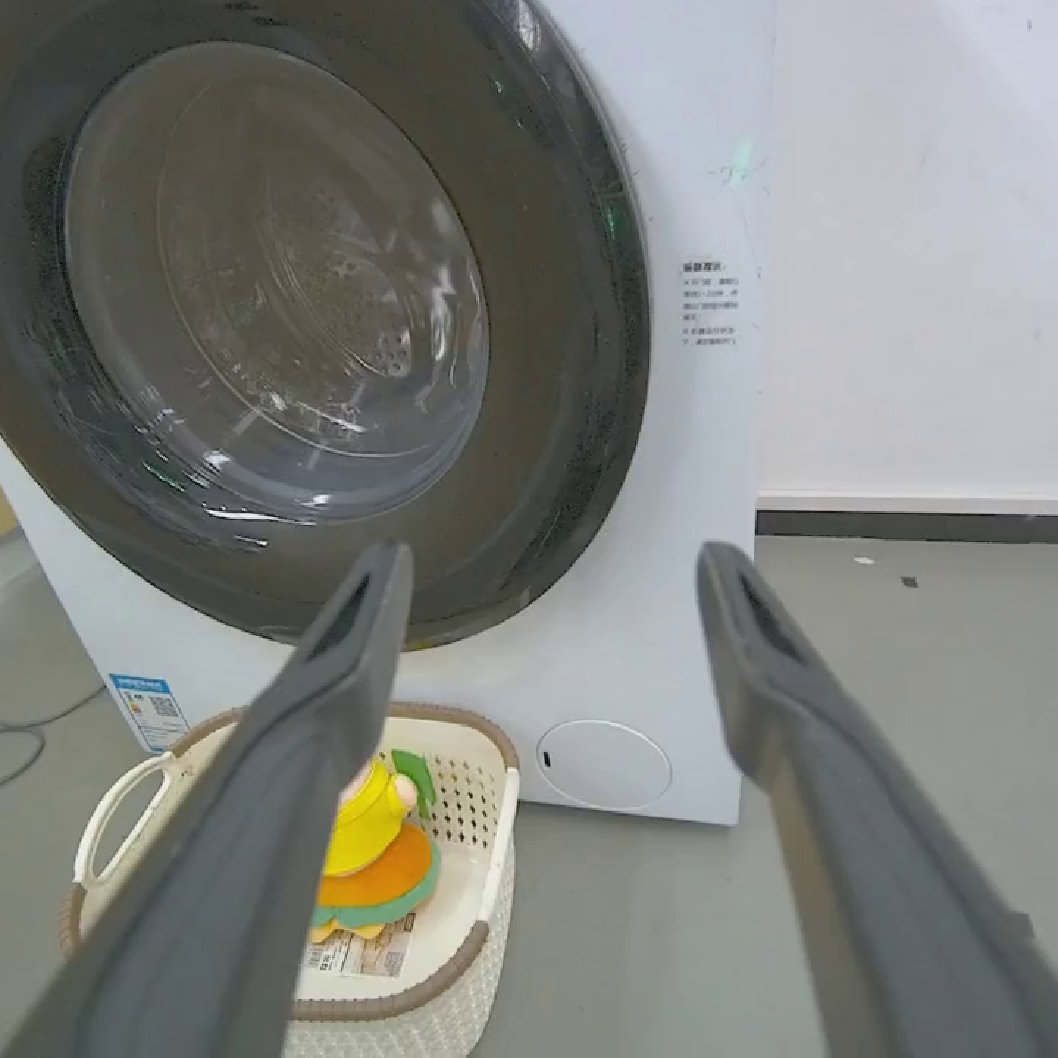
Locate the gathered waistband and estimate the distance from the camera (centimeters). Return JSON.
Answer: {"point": null, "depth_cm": null}
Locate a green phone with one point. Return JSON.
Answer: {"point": null}
